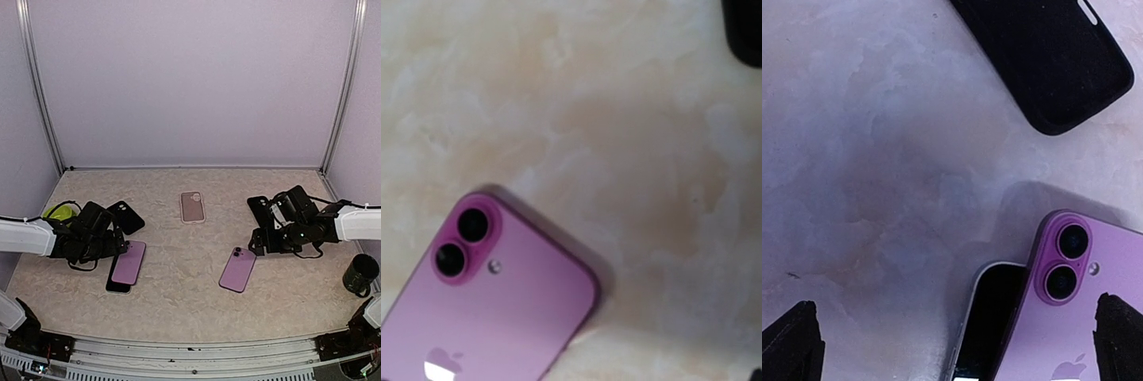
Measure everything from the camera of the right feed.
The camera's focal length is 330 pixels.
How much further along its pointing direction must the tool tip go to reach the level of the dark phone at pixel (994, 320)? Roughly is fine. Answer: The remaining forward travel before the fingers are even with the dark phone at pixel (994, 320) is 0.02 m.
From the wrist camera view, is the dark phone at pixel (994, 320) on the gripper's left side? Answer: no
